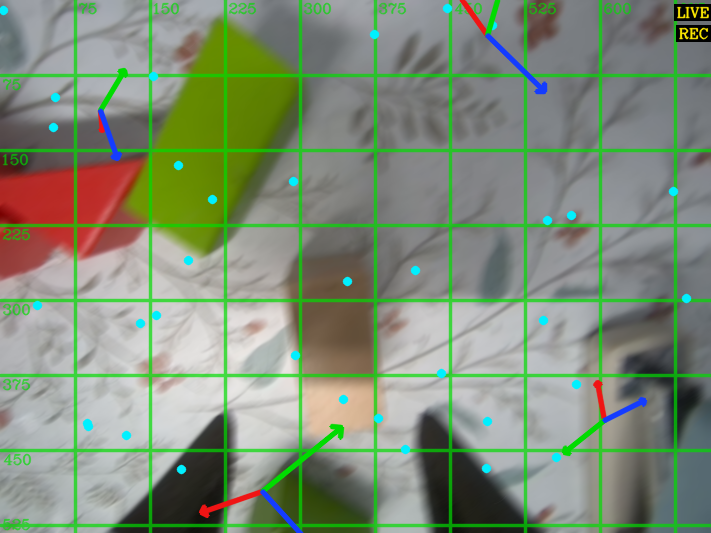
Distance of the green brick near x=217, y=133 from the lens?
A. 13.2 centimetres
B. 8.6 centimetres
B
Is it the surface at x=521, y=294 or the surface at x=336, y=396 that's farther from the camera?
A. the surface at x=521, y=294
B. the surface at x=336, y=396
A
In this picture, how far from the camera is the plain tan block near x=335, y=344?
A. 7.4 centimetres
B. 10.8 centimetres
B
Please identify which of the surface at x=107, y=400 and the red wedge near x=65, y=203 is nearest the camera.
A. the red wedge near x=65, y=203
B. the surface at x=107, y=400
A
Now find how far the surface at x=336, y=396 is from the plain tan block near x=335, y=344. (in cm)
2.0 centimetres
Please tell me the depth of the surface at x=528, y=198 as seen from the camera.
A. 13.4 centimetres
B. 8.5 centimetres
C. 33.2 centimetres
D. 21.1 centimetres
A
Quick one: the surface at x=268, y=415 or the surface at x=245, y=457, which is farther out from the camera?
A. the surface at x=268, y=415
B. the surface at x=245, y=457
A
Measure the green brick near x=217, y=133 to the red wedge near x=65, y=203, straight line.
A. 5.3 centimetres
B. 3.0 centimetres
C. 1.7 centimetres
A
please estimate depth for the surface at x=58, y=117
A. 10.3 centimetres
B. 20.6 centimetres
A
